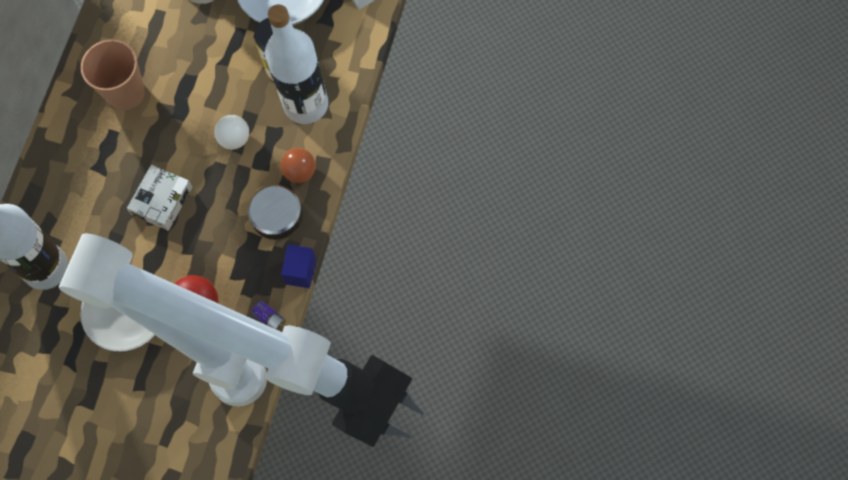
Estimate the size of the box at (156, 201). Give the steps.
True span ≈ 8.7 cm
Endpoints: (147, 220), (172, 174)
Span in pixels = sqrt((172 - 147)^2 + (220 - 174)^2) = 52 px
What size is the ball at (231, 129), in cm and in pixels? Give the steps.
True span ≈ 5.4 cm
Endpoints: (231, 115), (231, 148)
Span in pixels = 148 - 115 = 33 px
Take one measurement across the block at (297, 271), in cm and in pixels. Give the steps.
True span ≈ 6.2 cm
Endpoints: (294, 285), (303, 247)
Span in pixels = sqrt((303 - 294)^2 + (285 - 247)^2) = 39 px
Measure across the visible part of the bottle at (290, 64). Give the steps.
True span ≈ 7.4 cm
Endpoints: (271, 71), (316, 56)
Span in pixels = sqrt((316 - 271)^2 + (71 - 56)^2) = 47 px
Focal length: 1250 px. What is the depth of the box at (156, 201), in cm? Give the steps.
Depth = focal length * true span / span in pixels = 1250 * 8.7 / 52 = 209.1 cm
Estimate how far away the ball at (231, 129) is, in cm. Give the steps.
Depth = focal length * true span / span in pixels = 1250 * 5.4 / 33 = 204.5 cm
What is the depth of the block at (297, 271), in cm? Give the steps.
Depth = focal length * true span / span in pixels = 1250 * 6.2 / 39 = 198.7 cm
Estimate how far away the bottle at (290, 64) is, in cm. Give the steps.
Depth = focal length * true span / span in pixels = 1250 * 7.4 / 47 = 196.8 cm
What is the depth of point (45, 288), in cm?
201.2
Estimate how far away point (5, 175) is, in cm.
258.5
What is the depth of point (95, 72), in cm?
207.6
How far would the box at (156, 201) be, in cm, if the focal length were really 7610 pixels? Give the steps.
Depth = focal length * true span / span in pixels = 7610 * 8.7 / 52 = 1273.2 cm
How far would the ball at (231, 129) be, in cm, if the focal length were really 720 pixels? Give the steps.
Depth = focal length * true span / span in pixels = 720 * 5.4 / 33 = 117.8 cm
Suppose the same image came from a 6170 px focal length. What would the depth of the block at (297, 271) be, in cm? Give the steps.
Depth = focal length * true span / span in pixels = 6170 * 6.2 / 39 = 980.9 cm
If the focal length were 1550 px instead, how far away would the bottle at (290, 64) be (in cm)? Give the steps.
Depth = focal length * true span / span in pixels = 1550 * 7.4 / 47 = 244.0 cm
